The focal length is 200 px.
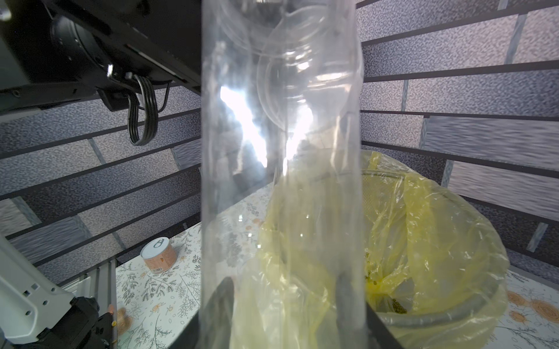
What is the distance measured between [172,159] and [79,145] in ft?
0.742

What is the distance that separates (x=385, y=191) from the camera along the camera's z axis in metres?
0.328

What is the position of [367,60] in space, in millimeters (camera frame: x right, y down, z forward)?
(240, -304, 549)

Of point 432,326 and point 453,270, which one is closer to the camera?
point 432,326

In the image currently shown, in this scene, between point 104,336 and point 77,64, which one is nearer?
point 77,64

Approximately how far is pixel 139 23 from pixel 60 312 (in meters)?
0.477

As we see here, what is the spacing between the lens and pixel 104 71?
5.75 inches

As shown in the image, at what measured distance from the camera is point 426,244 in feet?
0.878

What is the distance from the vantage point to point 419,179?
0.933 feet

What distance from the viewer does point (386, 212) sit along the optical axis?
0.330m

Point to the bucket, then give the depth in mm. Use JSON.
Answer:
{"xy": [438, 314], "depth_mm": 143}

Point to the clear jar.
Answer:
(281, 151)

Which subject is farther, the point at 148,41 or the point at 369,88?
the point at 369,88

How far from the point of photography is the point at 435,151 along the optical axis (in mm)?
506

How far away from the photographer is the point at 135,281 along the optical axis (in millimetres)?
554

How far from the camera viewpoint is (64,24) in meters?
0.132

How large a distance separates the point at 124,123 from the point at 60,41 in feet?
1.751

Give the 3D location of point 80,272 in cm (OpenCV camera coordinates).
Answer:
(-61.0, 27.1, 58.9)

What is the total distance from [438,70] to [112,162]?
0.887m
